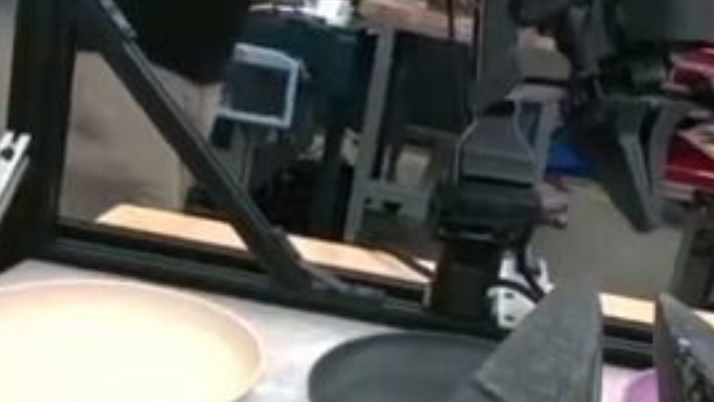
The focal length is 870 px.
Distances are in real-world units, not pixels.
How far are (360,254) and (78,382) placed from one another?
315 millimetres

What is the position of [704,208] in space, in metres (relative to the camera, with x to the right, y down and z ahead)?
(1.201, 0.032, 2.834)

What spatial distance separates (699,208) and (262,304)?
98.84 inches

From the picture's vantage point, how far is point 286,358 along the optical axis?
24.81 inches

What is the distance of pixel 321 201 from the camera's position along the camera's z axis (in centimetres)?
279.6

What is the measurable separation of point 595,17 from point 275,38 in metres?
2.162

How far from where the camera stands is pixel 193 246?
769 mm

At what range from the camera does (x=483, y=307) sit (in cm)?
70.6

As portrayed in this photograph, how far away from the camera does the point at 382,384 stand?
59.4 centimetres

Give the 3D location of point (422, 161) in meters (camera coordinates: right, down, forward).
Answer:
(0.230, -0.135, 2.919)

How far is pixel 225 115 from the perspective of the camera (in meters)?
2.569

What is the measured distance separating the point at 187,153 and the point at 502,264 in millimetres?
263

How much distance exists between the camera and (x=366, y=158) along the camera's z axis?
271.7cm

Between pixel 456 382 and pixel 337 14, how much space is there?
207.7 centimetres

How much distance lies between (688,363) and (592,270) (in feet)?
10.507

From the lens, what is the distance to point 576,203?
11.885 feet

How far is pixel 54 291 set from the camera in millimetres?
617

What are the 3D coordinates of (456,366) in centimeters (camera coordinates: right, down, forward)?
(7.4, 11.9, 62.8)
